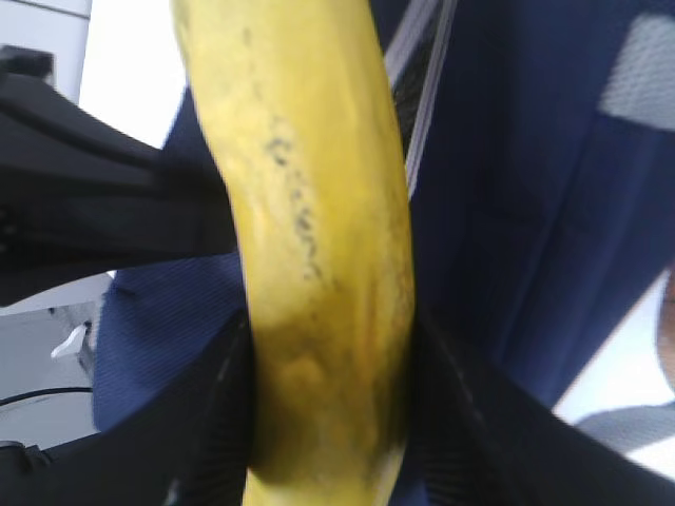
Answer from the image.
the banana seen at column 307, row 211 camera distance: 8.9 cm
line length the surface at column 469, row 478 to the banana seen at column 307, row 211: 4.8 cm
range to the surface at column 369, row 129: 9.0 cm
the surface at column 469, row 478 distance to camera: 7.2 cm
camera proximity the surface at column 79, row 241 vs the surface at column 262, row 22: The surface at column 262, row 22
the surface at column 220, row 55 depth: 8.6 cm
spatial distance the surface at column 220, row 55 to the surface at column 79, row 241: 8.3 cm
